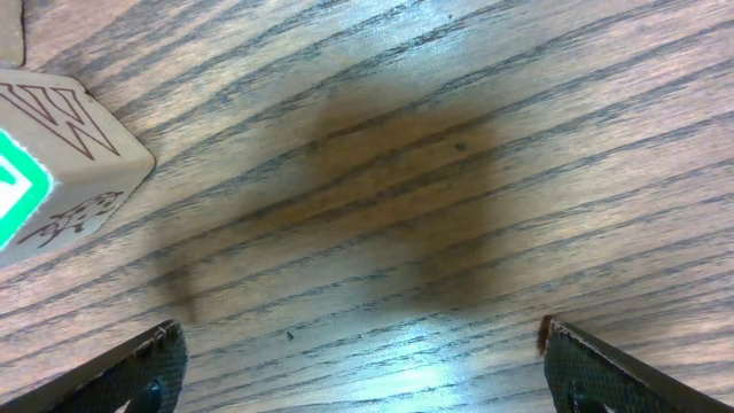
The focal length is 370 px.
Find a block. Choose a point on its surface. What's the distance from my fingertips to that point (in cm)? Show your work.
Where the fingertips would meet: at (362, 341), depth: about 9.5 cm
Block: at (75, 161), depth: about 7.3 cm
Ahead = object depth - fingertip depth = 7.3 - 9.5 = -2.2 cm
Right of the fingertips: about -5.7 cm
Down from the fingertips: about -4.4 cm
Distance = sqrt(ahead^2 + right^2 + down^2) = sqrt((-2.2)^2 + (-5.7)^2 + (-4.4)^2) = 7.5 cm
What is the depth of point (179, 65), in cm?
9.1
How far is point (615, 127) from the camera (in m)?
0.086
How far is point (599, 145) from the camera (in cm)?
8.7
